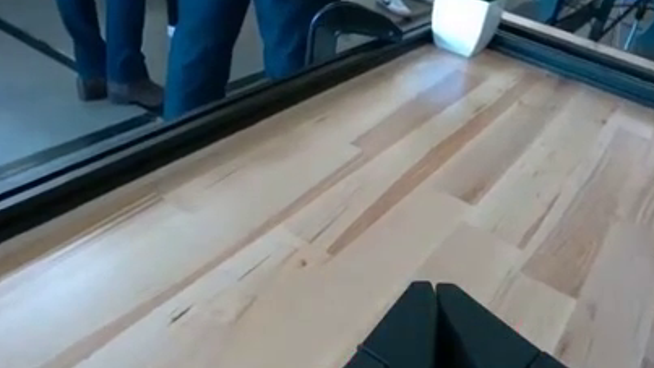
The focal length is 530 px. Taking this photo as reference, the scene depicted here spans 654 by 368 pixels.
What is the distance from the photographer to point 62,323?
263mm

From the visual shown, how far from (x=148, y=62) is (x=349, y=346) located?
245.4 centimetres

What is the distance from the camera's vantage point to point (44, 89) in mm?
2324

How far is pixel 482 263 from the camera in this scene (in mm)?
325

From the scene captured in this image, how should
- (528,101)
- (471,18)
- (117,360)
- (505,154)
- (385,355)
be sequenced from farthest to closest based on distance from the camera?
(471,18) → (528,101) → (505,154) → (117,360) → (385,355)

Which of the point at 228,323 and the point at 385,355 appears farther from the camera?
the point at 228,323

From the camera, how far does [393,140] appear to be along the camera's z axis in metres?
0.441

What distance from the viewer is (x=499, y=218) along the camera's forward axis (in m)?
0.366

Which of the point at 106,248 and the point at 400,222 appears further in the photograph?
the point at 400,222

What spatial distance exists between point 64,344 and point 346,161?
22.5 cm

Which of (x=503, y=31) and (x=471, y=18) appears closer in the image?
(x=471, y=18)

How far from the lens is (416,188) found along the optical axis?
38.7 cm

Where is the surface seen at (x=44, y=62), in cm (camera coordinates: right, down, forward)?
(-123.7, -53.3, 253.1)

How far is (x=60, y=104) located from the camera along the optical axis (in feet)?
7.344

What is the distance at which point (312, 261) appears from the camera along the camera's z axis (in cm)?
31.3

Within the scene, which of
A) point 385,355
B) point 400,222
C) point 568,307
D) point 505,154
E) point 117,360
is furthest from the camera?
point 505,154

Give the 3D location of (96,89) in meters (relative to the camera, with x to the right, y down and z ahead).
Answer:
(-0.909, -0.371, 2.252)

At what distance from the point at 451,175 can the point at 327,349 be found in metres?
0.196

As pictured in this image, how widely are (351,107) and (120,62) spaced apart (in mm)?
1920

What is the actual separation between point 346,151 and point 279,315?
174mm

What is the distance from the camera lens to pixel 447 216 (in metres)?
0.362

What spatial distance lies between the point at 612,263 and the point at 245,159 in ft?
0.883

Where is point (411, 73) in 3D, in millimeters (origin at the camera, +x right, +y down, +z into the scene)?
(91, -118, 564)
